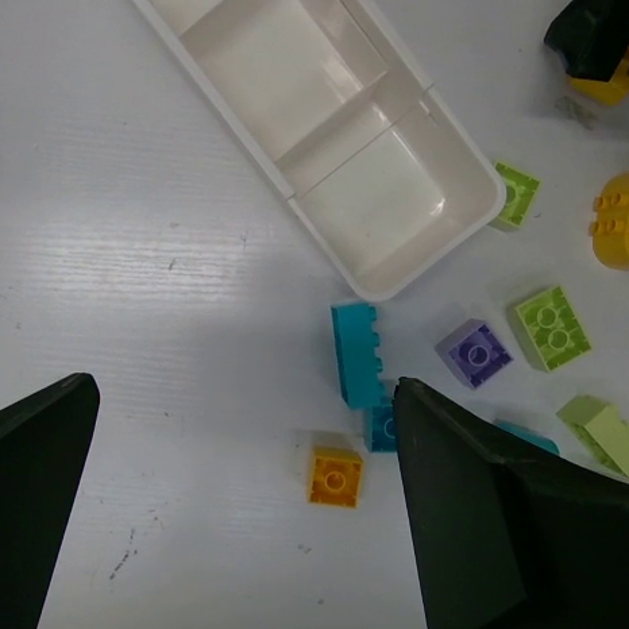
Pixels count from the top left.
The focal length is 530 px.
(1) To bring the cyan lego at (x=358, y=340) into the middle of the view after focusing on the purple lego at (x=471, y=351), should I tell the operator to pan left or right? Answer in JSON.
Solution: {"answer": "left"}
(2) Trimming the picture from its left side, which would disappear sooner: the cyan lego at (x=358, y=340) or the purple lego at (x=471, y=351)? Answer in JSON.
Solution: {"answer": "the cyan lego"}
